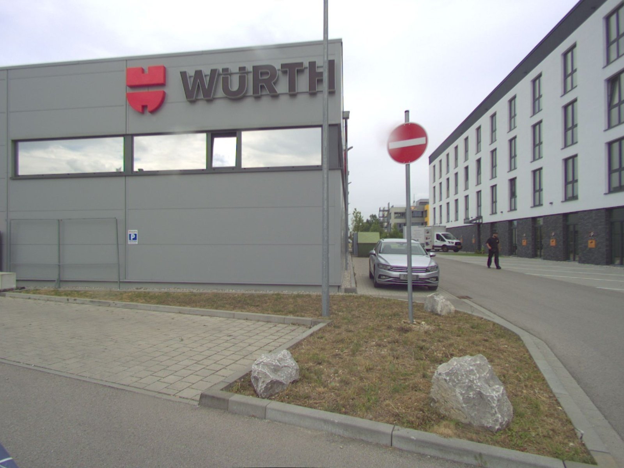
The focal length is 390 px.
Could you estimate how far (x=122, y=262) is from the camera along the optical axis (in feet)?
35.8

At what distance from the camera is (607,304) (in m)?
8.87

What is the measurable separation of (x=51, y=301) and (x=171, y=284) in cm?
302

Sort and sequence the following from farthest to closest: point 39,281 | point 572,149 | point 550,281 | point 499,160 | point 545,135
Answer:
point 499,160
point 545,135
point 572,149
point 550,281
point 39,281

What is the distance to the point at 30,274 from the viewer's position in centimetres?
1121

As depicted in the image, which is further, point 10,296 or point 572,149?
point 572,149

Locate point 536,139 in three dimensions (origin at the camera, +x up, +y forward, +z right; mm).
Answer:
(6579, 29199, 15965)

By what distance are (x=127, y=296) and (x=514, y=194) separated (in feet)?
102

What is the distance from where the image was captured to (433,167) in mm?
61928

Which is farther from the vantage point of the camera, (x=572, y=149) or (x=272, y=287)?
(x=572, y=149)

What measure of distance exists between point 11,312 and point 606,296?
13.5 m

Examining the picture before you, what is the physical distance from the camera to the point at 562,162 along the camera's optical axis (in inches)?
991

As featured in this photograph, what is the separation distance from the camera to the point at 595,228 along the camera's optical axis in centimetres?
2198

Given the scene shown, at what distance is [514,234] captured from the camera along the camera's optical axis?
106 feet

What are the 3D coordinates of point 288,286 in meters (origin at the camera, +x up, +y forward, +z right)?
(-1.39, 10.58, -0.65)

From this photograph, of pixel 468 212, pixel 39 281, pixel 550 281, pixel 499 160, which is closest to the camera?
pixel 39 281

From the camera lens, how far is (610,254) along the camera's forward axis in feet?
68.8

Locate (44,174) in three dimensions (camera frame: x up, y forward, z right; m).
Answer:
(1.77, 11.23, -8.13)

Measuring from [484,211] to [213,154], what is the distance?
33.9 metres

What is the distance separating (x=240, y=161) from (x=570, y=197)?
22.6m

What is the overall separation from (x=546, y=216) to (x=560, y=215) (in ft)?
5.08

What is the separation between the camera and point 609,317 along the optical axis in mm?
7415

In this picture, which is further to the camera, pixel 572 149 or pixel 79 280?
pixel 572 149
